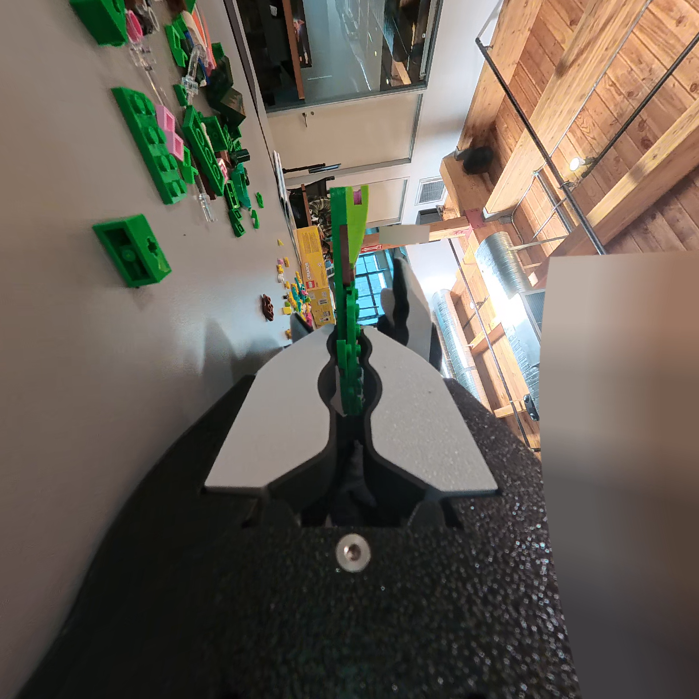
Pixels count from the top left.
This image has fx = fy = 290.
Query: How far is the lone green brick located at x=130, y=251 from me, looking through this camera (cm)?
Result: 7
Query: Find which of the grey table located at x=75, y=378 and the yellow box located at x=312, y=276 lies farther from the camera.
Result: yellow box
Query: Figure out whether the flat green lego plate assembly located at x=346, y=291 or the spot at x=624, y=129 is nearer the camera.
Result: flat green lego plate assembly located at x=346, y=291
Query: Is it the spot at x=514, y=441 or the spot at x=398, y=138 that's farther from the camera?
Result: spot at x=398, y=138
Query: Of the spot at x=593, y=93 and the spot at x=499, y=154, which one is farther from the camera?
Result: spot at x=499, y=154
